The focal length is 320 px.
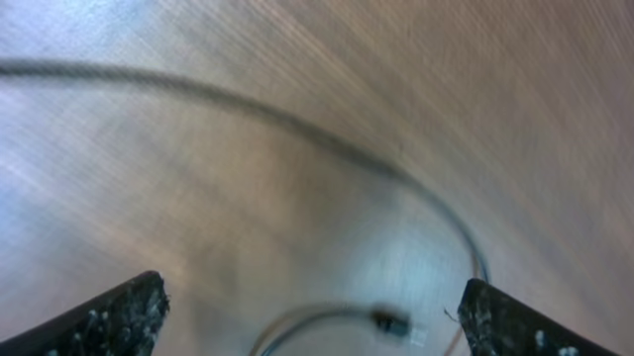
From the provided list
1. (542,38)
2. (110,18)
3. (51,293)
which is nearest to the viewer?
(110,18)

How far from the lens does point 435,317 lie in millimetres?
223

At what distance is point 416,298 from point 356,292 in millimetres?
45

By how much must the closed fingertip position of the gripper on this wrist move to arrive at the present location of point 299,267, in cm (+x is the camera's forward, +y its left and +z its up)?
(8.9, 0.9, -1.7)

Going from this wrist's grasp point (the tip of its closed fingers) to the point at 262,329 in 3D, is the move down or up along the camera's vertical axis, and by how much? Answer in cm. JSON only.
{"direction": "down", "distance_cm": 5.6}

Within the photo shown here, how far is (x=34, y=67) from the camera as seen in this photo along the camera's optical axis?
128 millimetres

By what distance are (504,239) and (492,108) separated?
9.3 cm

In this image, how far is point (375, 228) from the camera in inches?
7.50

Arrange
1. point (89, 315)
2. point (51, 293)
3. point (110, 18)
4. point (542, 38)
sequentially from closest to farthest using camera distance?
1. point (89, 315)
2. point (110, 18)
3. point (51, 293)
4. point (542, 38)

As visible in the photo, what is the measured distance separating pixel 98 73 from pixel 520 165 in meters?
0.238

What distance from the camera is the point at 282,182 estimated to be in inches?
6.62

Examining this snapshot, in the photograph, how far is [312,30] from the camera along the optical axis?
0.151 m

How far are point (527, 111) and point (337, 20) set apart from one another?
0.132 metres

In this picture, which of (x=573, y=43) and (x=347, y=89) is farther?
(x=573, y=43)

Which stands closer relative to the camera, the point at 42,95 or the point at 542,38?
the point at 42,95

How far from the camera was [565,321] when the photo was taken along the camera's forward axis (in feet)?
0.864

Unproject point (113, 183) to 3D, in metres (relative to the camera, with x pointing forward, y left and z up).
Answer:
(0.147, 0.094, -0.002)

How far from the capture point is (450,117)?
183mm

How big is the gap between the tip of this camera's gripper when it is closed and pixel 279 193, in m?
0.081

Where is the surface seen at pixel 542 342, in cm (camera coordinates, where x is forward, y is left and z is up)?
(6.3, -4.5, -3.3)

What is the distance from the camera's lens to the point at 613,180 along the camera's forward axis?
9.13 inches

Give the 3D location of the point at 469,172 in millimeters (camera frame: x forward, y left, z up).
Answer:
(197, -93, 4)

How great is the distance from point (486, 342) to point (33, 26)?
19.1 cm

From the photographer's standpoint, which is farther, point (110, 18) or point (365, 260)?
point (365, 260)

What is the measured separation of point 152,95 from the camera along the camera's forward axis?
0.142m

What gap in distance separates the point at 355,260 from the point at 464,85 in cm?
11.9

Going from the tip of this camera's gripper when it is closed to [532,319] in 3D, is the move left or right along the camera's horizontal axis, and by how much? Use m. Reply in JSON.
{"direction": "right", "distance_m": 0.047}
